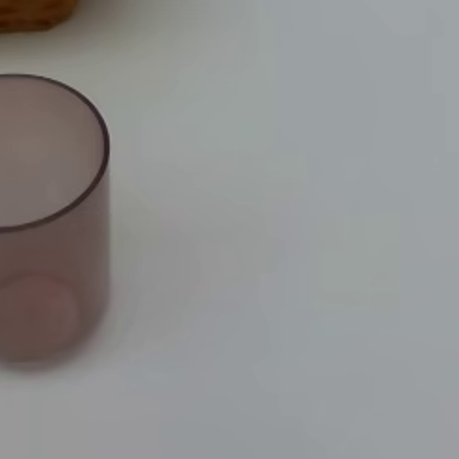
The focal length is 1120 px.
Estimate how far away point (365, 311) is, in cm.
44.4
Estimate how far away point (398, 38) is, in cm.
56.0
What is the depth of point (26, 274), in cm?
36.4
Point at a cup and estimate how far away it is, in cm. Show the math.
Location: (2, 160)
Edges: (3, 75), (3, 359)
Size in pixels = 359 − 75 = 284 px
Actual size ≈ 10.6 cm
Depth = focal length × actual size ÷ size in pixels = 1120 × 10.6 ÷ 284 = 41.8 cm
